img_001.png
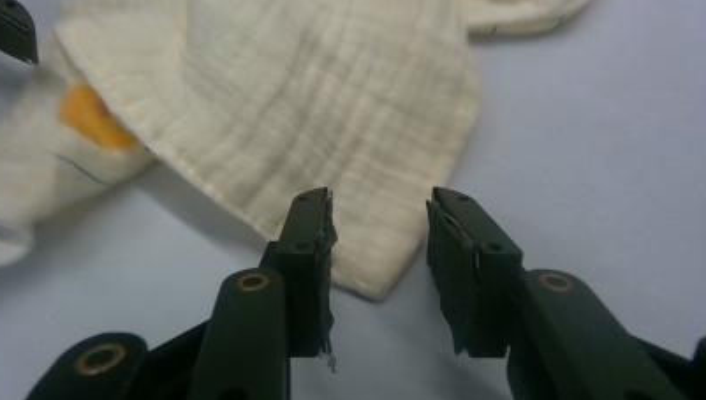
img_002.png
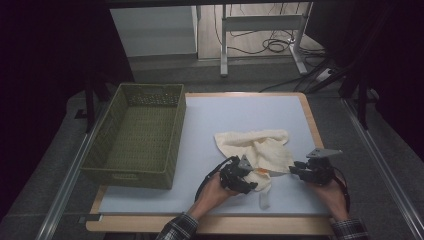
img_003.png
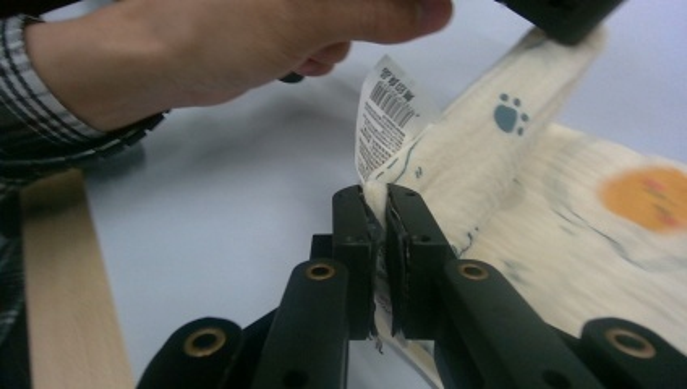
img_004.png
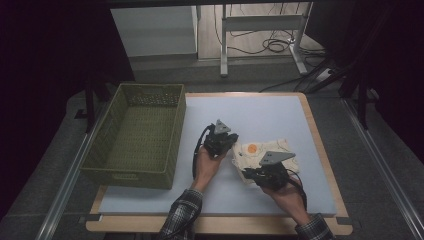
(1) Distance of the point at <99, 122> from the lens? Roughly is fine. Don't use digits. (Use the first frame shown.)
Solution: fourteen centimetres
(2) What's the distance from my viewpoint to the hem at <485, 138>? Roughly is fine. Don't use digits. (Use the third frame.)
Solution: twelve centimetres
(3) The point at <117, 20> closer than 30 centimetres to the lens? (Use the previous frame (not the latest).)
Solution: yes
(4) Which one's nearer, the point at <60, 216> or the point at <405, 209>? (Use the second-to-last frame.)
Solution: the point at <405, 209>
